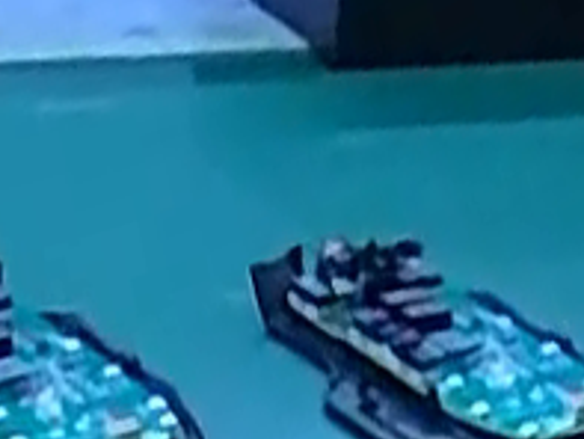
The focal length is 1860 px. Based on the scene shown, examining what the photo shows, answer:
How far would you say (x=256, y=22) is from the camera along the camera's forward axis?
0.76m

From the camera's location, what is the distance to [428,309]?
19.01 inches

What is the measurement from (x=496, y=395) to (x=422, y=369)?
0.02 metres

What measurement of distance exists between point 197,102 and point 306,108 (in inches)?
1.66

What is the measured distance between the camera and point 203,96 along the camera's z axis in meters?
0.69

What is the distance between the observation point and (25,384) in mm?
431

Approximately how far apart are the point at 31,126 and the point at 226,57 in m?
0.09

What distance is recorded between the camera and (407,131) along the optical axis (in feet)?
2.17

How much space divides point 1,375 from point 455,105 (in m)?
0.30

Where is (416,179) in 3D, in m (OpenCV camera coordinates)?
(0.044, -0.014, 0.671)

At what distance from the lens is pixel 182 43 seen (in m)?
0.73

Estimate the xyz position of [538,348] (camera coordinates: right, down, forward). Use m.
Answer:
(0.061, 0.032, 0.475)

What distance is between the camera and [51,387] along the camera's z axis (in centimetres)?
43.1

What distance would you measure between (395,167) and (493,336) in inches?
7.61

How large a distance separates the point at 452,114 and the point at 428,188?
29 millimetres

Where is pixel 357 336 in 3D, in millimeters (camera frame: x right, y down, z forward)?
(16, 29, 470)

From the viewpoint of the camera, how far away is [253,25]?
2.481 ft

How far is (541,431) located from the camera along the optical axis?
437mm
